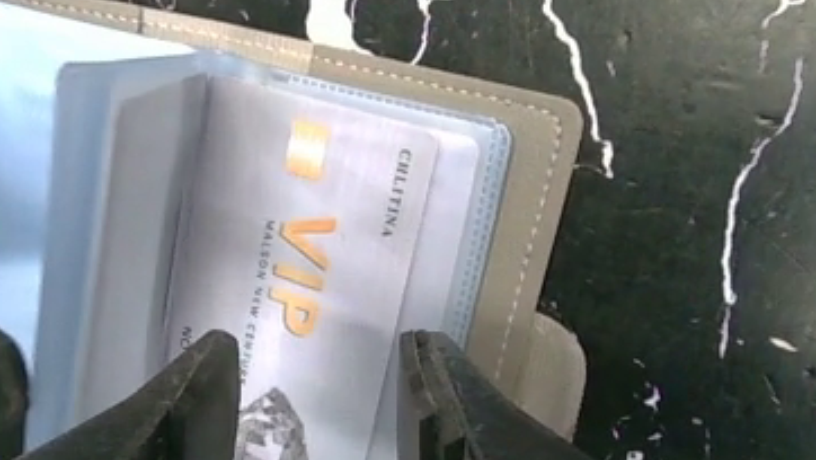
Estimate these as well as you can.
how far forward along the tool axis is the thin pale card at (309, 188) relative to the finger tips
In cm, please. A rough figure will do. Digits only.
4
